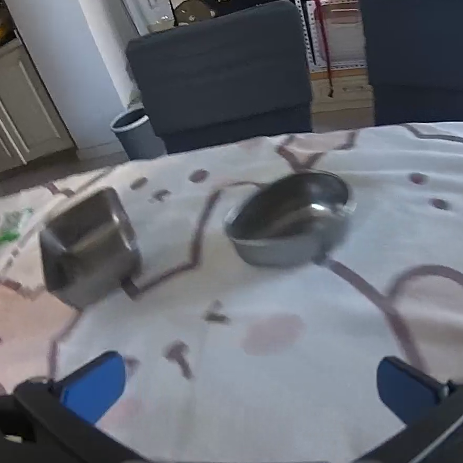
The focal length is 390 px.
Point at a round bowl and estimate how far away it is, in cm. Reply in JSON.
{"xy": [289, 219], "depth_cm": 37.5}
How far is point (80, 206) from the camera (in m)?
0.42
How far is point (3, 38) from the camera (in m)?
1.64
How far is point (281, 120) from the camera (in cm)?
87.8
